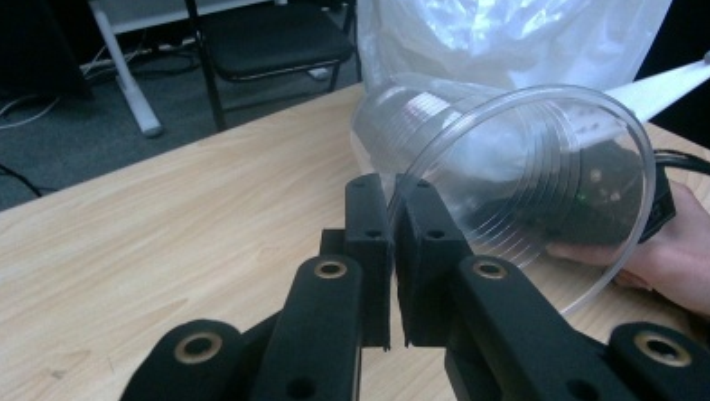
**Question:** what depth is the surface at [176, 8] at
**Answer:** 164.6 cm

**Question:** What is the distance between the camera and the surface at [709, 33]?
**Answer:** 108.4 cm

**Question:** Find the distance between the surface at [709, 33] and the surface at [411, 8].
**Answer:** 133.2 cm

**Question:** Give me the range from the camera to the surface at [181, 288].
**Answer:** 31.9 cm

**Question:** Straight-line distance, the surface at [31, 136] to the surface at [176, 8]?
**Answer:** 77.5 cm

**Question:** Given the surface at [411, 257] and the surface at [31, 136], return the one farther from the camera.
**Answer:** the surface at [31, 136]

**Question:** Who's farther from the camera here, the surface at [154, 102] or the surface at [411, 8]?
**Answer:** the surface at [154, 102]

